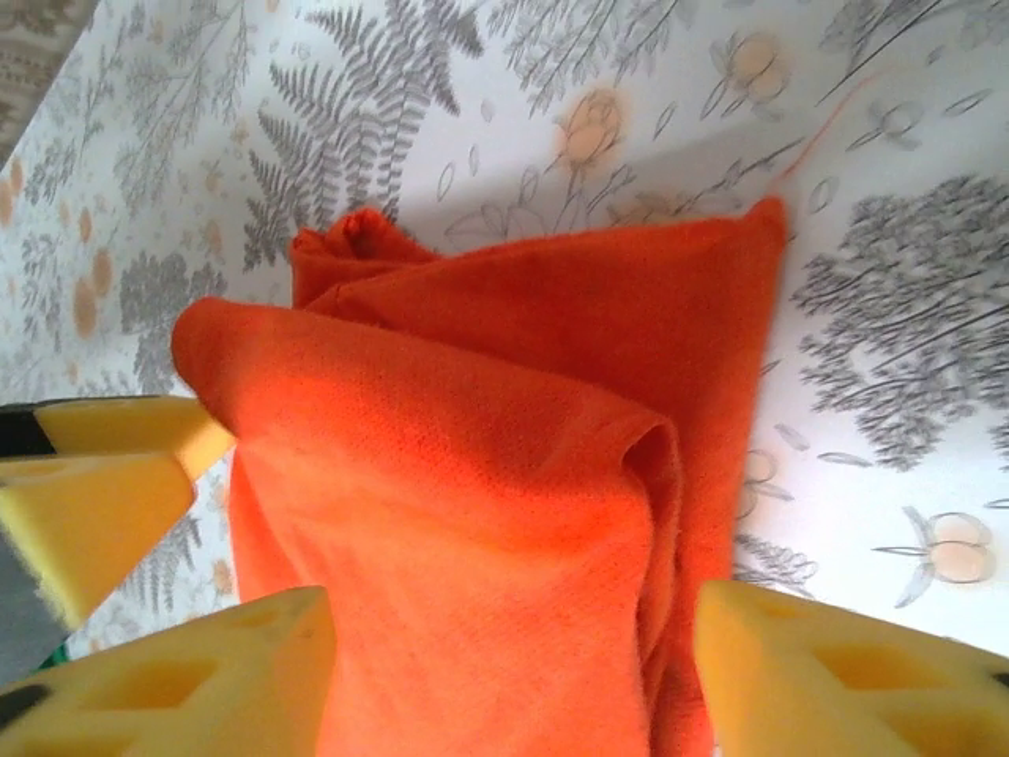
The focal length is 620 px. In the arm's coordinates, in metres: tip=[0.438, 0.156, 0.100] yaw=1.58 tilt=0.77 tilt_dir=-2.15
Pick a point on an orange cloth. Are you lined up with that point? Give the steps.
Orange cloth: at (492, 440)
Going straight down, the gripper lands at: (705, 509)
Gap right in the image ≈ -0.036 m
Gap up in the image ≈ 0.018 m
Image right, in the arm's axes = (cos(yaw), sin(yaw)) = (cos(1.58), sin(1.58)) = (-0.009, 1.000)
Image up, in the arm's axes = (-sin(yaw), cos(yaw)) = (-1.000, -0.009)
Move = gap right * image right + gap up * image up = -0.036 * (-0.009, 1.000) + 0.018 * (-1.000, -0.009) = (-0.018, -0.036) m
Goal = tip + move = (0.438, 0.156) + (-0.018, -0.036) = (0.420, 0.120) m
Distance to move = sqrt((-0.018)^2 + (-0.036)^2) = 0.040 m
Lined up (within 0.02 m)? 0.040 >= 0.02, so no
